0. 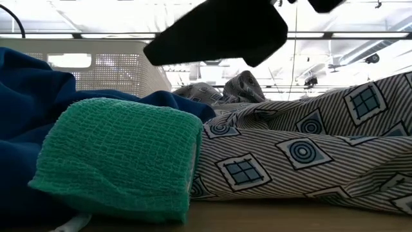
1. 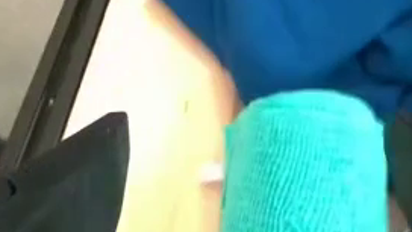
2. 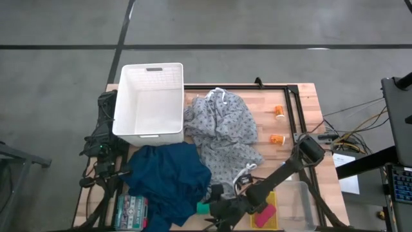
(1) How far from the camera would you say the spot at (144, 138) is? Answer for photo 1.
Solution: about 0.194 metres
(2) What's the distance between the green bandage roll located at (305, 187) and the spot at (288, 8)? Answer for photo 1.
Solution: about 0.073 metres
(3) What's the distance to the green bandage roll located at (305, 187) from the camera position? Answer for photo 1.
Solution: about 0.135 metres
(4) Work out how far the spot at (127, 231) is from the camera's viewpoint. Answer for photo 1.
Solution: about 0.180 metres
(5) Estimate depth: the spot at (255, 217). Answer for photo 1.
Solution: about 0.138 metres
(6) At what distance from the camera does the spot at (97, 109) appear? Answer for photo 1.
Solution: about 0.203 metres
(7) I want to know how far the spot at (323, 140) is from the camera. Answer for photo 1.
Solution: about 0.140 metres
